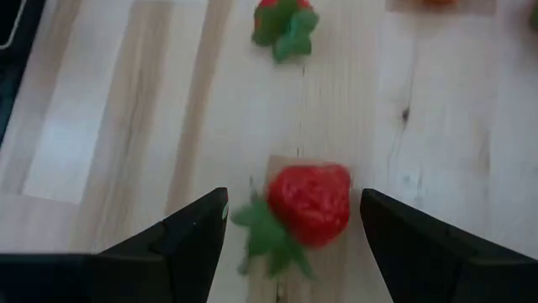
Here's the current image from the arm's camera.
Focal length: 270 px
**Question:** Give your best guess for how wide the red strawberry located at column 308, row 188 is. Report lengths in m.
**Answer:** 0.03 meters wide.

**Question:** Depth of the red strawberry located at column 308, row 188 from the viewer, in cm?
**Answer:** 9 centimeters from the camera.

